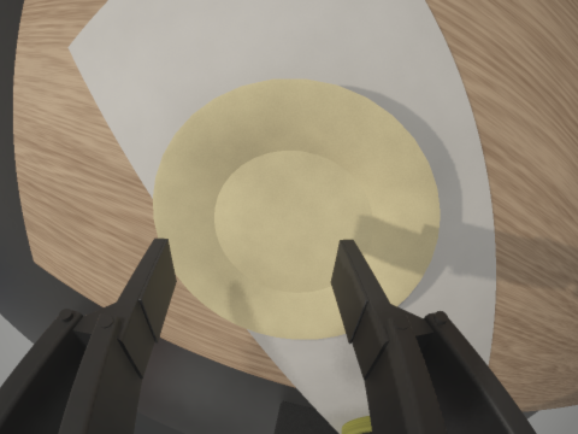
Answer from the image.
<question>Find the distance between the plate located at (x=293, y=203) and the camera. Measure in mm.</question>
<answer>That's 155mm.</answer>
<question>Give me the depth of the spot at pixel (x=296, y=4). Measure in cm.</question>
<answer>It's 11.0cm away.</answer>
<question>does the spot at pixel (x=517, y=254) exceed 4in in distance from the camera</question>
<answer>Yes</answer>
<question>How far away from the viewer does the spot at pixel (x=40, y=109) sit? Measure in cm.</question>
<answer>Close to 14.6cm.</answer>
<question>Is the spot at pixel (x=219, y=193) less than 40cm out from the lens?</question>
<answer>Yes</answer>
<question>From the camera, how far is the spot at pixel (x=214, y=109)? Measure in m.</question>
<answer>0.125m or so.</answer>
